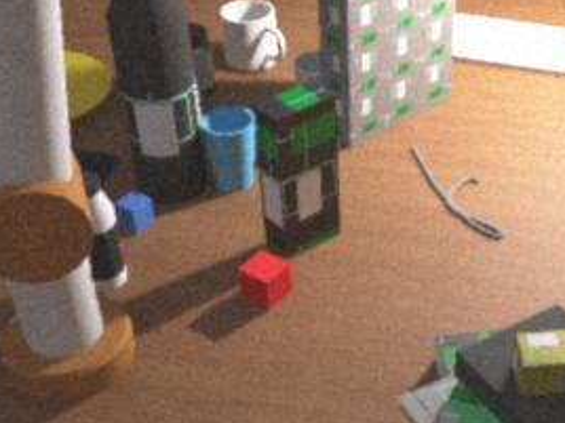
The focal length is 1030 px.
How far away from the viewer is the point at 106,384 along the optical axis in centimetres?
103.4

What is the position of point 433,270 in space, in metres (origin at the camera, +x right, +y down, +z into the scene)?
(0.171, 0.067, 1.154)

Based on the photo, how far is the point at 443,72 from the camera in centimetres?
142.5

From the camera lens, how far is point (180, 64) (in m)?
1.19

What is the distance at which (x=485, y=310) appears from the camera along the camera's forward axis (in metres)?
1.09

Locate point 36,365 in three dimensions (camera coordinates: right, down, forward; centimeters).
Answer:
(-23.8, 15.1, 102.0)

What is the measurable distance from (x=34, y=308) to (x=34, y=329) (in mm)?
29

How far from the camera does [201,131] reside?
1274mm

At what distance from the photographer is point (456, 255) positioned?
1.17 metres

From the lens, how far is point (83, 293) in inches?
39.52

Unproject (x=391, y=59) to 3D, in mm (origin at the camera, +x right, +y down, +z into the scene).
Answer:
(142, -196, 1342)

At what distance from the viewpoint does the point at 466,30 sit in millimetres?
1587

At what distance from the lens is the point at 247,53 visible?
5.032 ft
